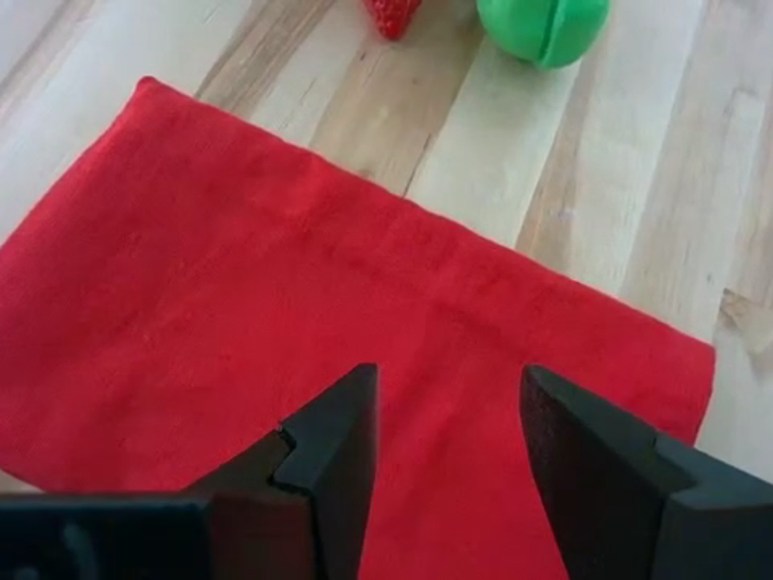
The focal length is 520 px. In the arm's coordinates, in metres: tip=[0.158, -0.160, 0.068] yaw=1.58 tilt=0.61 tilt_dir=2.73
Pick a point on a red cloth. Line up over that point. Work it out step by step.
Red cloth: pixel (214, 271)
Spot straight below the gripper: (374, 392)
Error right in the picture ~ -0.056 m
Error up in the picture ~ 0.040 m
Picture right, in the arm's axes = (cos(yaw), sin(yaw)) = (cos(1.58), sin(1.58)) = (-0.009, 1.000)
Picture up, in the arm's axes = (-sin(yaw), cos(yaw)) = (-1.000, -0.009)
Move = error right * picture right + error up * picture up = -0.056 * (-0.009, 1.000) + 0.040 * (-1.000, -0.009) = (-0.039, -0.056) m
New position = tip + move = (0.158, -0.160) + (-0.039, -0.056) = (0.119, -0.216) m
Distance to move = sqrt((-0.039)**2 + (-0.056)**2) = 0.068 m
Lined up to begin with (within 0.02 m)? 0.068 >= 0.02, so no
